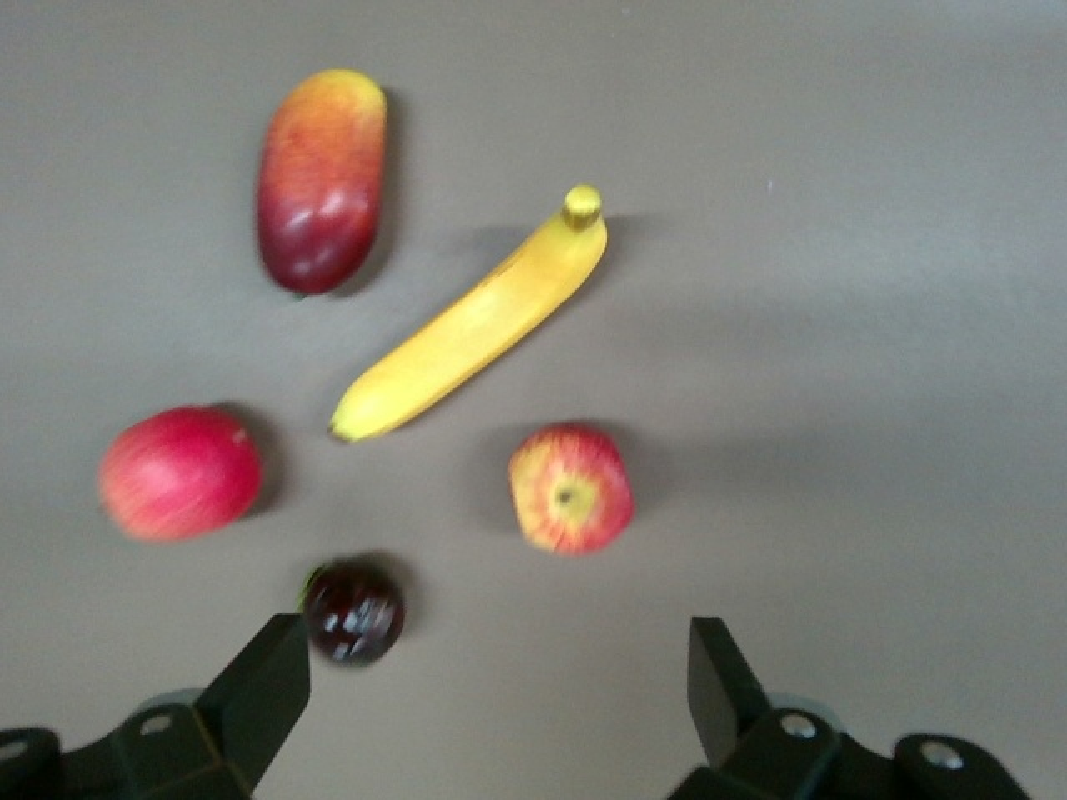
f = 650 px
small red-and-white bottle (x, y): Not in frame.
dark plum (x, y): x=352, y=612
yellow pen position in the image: Yellow pen not found.
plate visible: No.
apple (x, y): x=571, y=487
